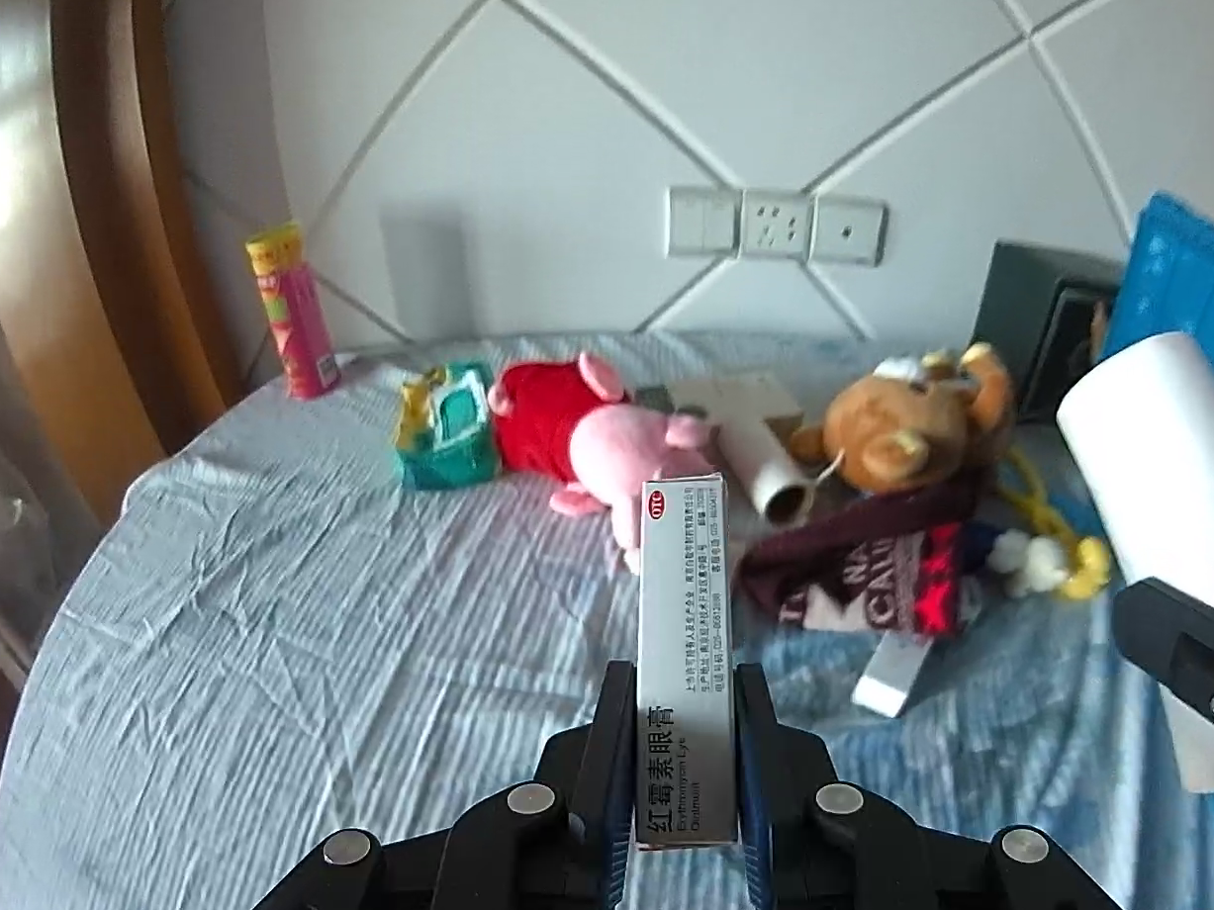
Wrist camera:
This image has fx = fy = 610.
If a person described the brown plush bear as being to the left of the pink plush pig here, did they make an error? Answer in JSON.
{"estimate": "yes"}
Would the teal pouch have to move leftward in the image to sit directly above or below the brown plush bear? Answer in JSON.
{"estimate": "no"}
